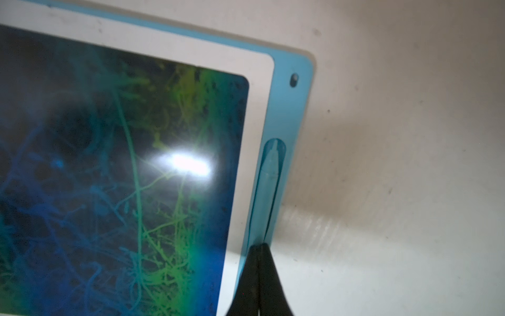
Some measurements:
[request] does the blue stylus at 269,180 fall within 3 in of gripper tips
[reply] yep
